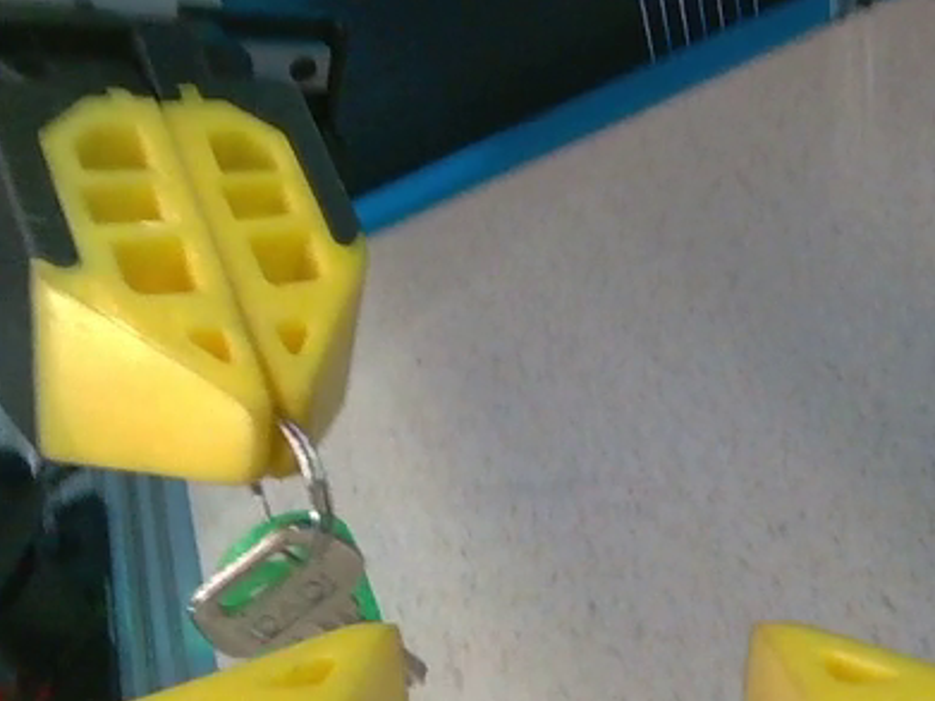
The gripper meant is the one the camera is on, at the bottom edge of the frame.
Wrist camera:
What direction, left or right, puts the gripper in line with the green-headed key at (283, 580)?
Left
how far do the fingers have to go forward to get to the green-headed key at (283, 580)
Approx. 3.9 centimetres
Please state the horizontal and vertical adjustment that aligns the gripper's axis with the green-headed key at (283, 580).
Left 4.3 centimetres, down 2.4 centimetres
